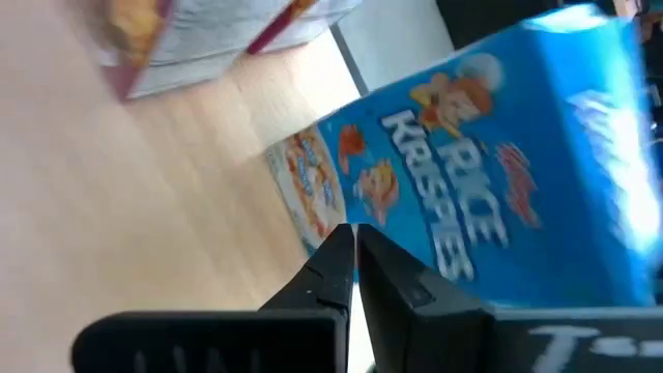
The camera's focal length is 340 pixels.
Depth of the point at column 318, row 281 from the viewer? About 6.8 cm.
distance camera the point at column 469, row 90 About 8.6 cm.
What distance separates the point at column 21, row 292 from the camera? About 10.6 cm.
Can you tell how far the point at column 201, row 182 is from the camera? About 14.6 cm.
